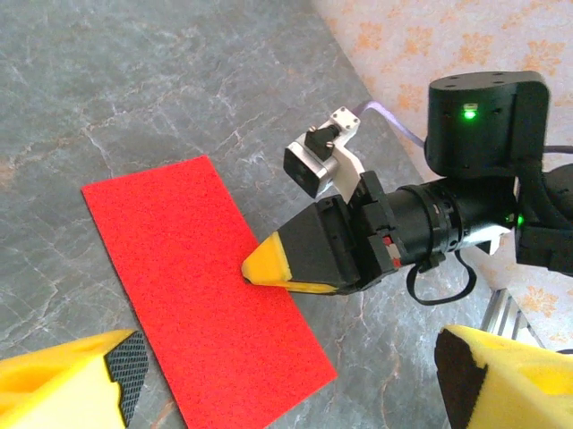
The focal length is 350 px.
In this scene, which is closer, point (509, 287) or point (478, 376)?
point (478, 376)

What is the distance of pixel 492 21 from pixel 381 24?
18.2cm

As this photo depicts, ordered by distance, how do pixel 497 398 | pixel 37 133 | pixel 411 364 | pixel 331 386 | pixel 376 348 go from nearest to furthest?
pixel 497 398
pixel 37 133
pixel 331 386
pixel 376 348
pixel 411 364

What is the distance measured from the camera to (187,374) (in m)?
0.215

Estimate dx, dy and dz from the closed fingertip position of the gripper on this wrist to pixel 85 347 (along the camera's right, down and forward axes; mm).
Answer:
(-48, -3, -11)

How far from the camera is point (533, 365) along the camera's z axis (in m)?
0.069

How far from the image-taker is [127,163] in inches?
10.21

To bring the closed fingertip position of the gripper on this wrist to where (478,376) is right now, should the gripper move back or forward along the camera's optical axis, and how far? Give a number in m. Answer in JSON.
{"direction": "back", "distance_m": 0.022}

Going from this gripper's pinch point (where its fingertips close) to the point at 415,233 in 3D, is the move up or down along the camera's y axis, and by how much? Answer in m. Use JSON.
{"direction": "up", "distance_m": 0.022}

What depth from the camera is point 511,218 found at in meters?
0.253

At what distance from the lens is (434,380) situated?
0.382m

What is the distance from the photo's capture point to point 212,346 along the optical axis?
227 millimetres

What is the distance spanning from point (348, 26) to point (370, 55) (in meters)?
0.074

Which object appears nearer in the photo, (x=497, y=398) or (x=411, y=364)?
(x=497, y=398)

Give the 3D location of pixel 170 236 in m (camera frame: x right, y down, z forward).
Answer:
(-0.078, 0.015, 0.246)

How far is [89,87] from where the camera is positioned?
266 mm

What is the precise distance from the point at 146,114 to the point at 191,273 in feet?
0.462

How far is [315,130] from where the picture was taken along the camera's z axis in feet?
0.866

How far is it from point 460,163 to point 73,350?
23.8cm

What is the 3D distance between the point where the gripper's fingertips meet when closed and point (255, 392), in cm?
15.2

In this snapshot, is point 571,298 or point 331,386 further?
point 571,298

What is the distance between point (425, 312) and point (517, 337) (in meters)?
0.268

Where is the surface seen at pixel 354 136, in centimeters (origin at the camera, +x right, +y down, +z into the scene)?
(10.6, -11.5, 51.3)

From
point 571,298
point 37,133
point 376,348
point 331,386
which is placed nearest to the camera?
point 37,133

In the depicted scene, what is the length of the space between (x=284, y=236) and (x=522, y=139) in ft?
0.535

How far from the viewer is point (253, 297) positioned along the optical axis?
0.248 m

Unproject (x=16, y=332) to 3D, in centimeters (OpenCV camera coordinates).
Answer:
(-13.5, 6.0, 17.7)
